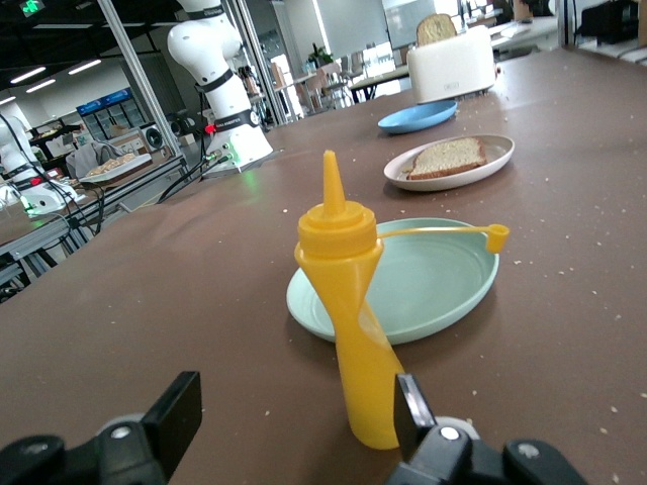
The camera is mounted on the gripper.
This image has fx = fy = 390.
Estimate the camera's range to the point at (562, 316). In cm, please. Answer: About 28.4 centimetres.
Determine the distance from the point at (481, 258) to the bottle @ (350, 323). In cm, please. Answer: approx 21.1 centimetres
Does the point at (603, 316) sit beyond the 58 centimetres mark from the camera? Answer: Nope.
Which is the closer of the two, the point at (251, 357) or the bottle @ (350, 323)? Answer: Pretty sure it's the bottle @ (350, 323).
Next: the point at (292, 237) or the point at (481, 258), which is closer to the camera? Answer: the point at (481, 258)
